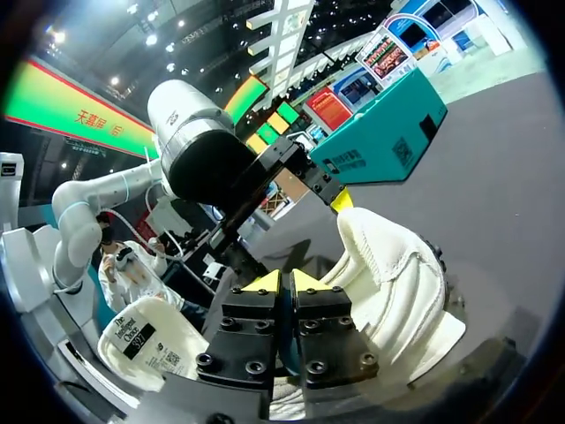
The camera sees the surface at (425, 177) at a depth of 243 mm.
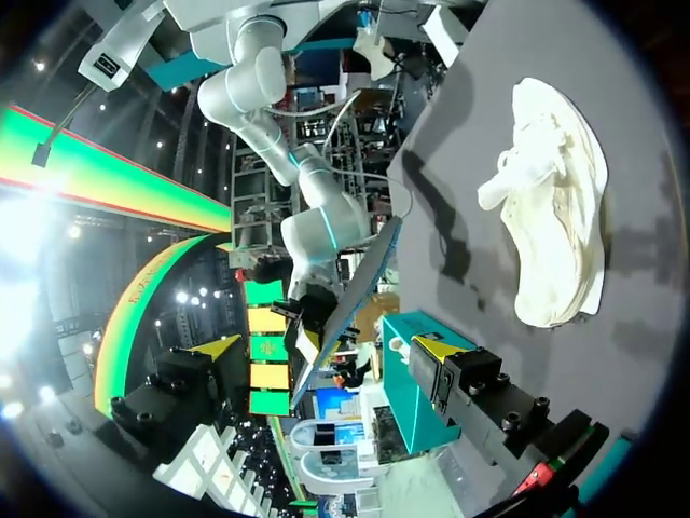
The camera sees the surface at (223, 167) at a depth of 5520 mm.
